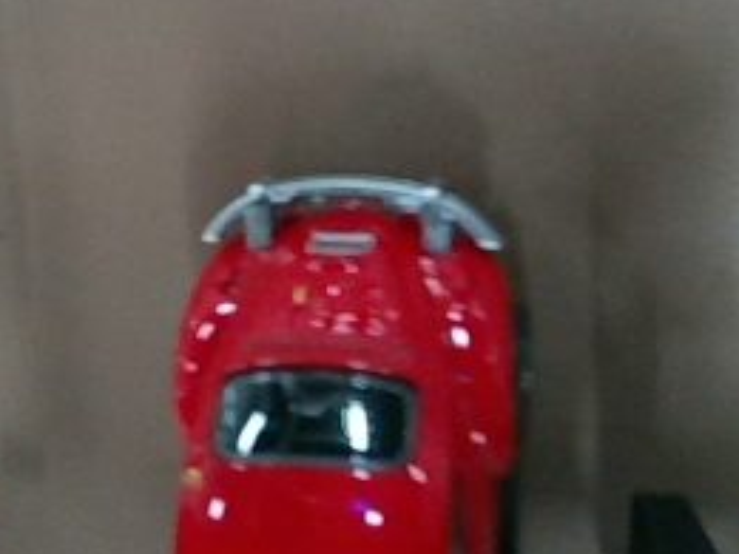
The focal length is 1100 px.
Question: I need the depth offset of point <737, 473> relative to the red beetle toy near <342, 529>, please. Report lengths in cm. A rough figure will do. Say it as you would aloud.
Answer: Three centimetres.

